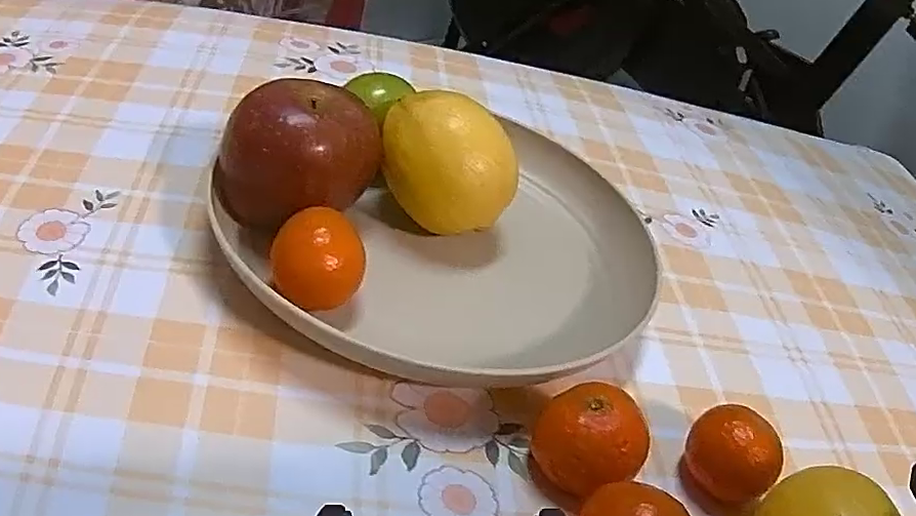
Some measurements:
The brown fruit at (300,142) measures 0.065 m across.
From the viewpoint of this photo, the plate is 0.323 m away.
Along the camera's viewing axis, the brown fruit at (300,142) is 0.280 m out.
